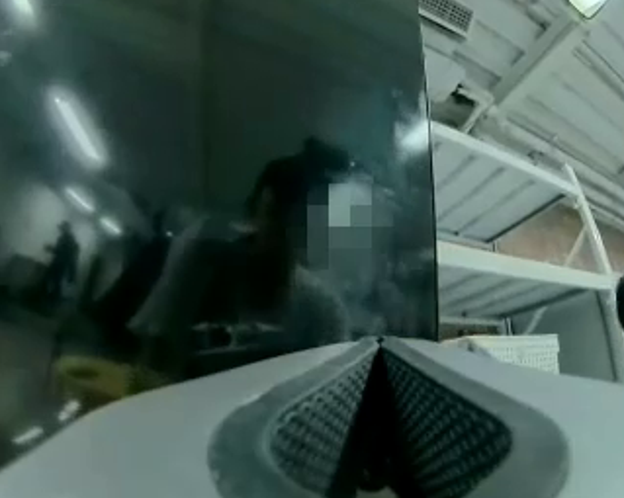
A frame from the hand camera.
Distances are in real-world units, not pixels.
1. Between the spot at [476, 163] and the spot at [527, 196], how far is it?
361 millimeters
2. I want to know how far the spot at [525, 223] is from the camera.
1193 millimeters
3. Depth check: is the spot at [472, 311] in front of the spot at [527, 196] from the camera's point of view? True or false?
False
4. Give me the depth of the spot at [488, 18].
1110 millimeters
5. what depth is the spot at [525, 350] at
571 millimeters
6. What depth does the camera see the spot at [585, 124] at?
1527 millimeters
